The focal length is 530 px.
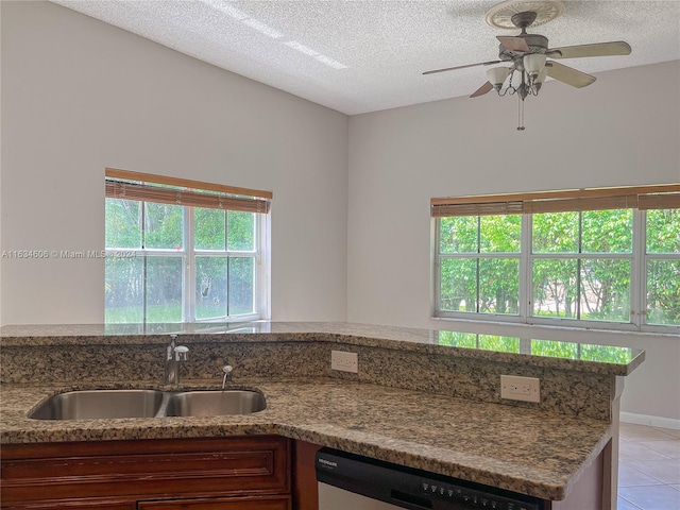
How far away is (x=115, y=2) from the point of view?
3.23m

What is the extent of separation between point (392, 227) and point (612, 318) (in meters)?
2.21

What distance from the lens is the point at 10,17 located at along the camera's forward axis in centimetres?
309

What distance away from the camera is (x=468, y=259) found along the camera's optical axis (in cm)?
517

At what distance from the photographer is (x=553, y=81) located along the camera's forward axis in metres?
4.55

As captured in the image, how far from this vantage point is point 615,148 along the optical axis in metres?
4.30

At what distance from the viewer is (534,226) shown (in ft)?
15.7

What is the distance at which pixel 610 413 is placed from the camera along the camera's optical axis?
5.10ft

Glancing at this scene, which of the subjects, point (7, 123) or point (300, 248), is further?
point (300, 248)

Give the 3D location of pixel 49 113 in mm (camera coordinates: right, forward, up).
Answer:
(-1812, 3277, 885)

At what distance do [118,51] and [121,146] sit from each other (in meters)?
0.65

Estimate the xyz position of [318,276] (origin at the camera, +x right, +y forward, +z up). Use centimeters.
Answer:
(-22, 543, -22)

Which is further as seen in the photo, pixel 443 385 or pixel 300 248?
pixel 300 248

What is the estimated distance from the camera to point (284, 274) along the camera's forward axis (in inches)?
198

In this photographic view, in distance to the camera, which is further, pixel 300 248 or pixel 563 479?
pixel 300 248

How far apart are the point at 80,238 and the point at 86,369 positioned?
1.69 metres

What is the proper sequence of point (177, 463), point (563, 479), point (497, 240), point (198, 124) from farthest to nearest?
point (497, 240)
point (198, 124)
point (177, 463)
point (563, 479)

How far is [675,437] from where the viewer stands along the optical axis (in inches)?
157

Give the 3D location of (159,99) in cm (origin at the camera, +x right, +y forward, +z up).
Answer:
(-134, 390, 115)

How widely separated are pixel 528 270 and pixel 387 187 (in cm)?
166

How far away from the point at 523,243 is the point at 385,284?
4.80 feet

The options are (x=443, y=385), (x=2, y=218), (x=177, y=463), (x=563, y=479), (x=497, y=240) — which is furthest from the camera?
(x=497, y=240)

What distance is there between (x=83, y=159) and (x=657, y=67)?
14.2 feet
